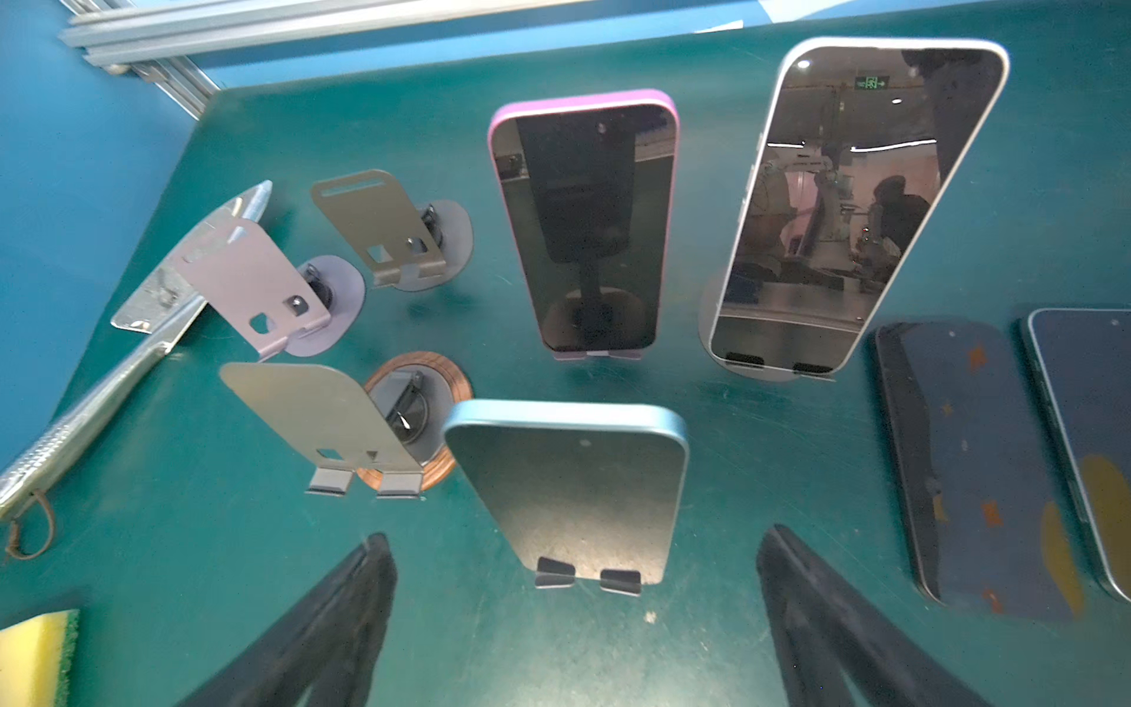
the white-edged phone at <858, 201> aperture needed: 0.078m.
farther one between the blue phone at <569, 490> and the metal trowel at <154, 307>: The metal trowel.
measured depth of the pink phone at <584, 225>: 0.177m.
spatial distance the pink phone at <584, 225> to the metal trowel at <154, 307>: 0.389m.
